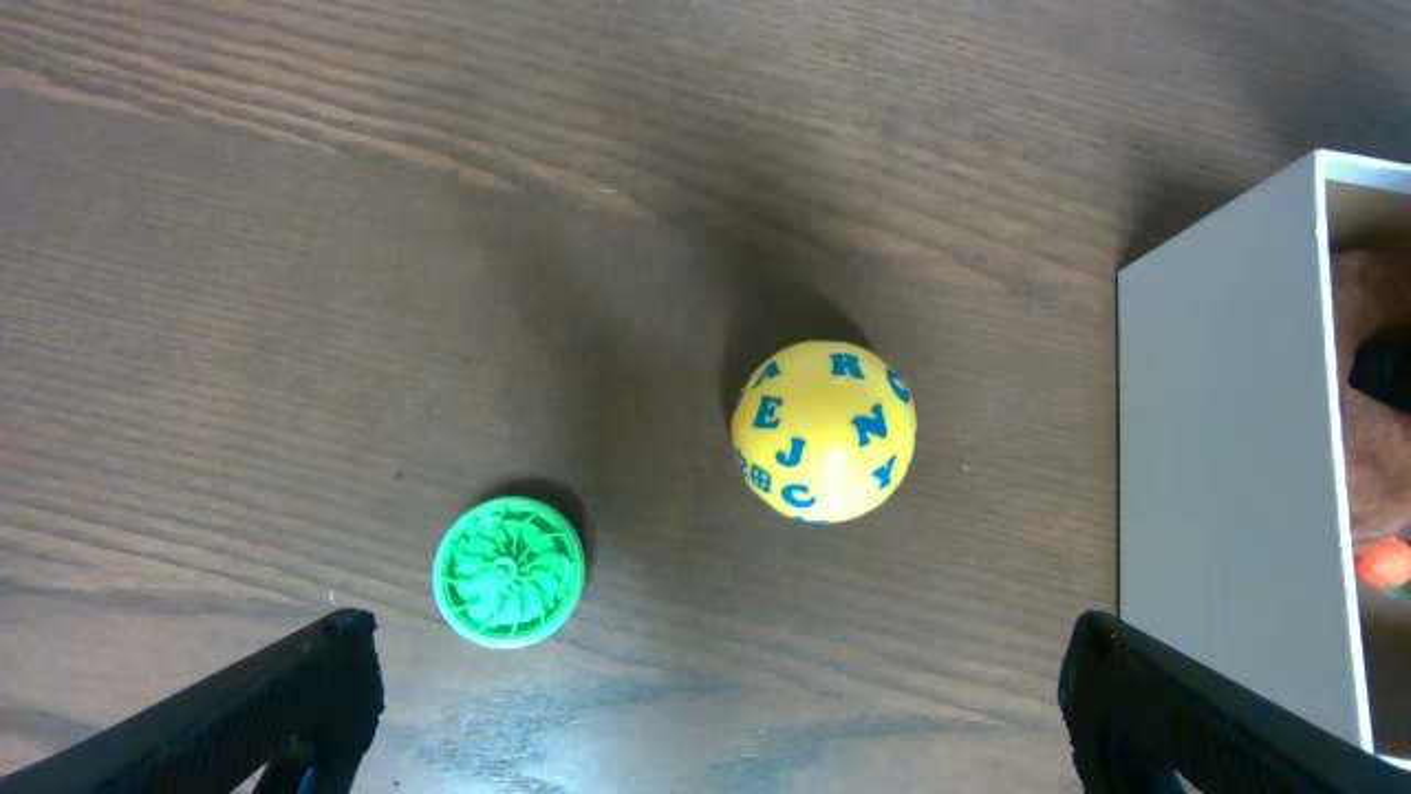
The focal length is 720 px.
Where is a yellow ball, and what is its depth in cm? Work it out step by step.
Location: (825, 409)
Edge pixels: (733, 432), (913, 432)
Apparent size = 913 - 733 = 180 px
Actual size ≈ 6.1 cm
Depth = focal length · actual size / apparent size = 720 · 6.1 / 180 = 24.4 cm
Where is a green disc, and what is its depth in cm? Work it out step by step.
Location: (512, 572)
Edge pixels: (433, 572), (585, 572)
Apparent size = 585 - 433 = 152 px
Actual size ≈ 5.2 cm
Depth = focal length · actual size / apparent size = 720 · 5.2 / 152 = 24.6 cm
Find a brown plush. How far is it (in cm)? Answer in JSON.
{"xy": [1370, 274], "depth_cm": 24.8}
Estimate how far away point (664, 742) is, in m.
0.263
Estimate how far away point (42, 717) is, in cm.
24.5
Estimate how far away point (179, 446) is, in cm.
27.1
